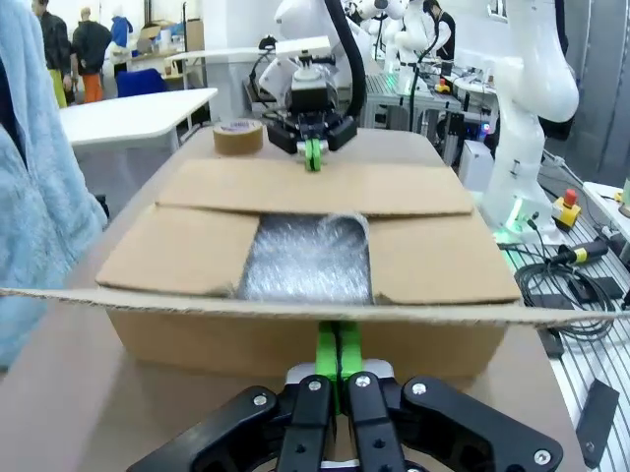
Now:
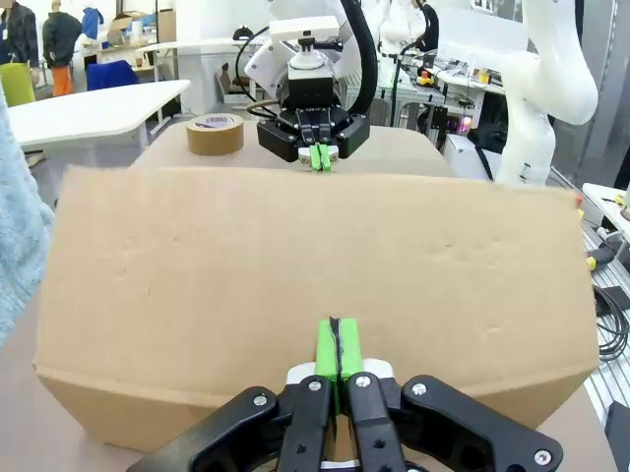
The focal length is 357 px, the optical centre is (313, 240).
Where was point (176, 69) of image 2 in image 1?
[205, 77]
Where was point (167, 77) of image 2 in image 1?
[196, 85]
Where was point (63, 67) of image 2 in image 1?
[93, 74]
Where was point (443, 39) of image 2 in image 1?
[460, 47]
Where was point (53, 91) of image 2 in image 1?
[84, 98]
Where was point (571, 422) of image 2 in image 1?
[523, 371]
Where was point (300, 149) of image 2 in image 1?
[298, 144]
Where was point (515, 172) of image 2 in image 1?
[506, 168]
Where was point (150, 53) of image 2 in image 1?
[178, 62]
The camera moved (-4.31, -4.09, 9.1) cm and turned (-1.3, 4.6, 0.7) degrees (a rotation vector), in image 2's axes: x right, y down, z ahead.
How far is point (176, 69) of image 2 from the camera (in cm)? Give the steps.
Same point in image 1: (205, 77)
Lens distortion: too large to triangulate
Estimated depth ≈ 319.0 cm
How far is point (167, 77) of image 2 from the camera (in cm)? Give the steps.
Same point in image 1: (196, 85)
Lens distortion: too large to triangulate
Estimated depth ≈ 324.6 cm
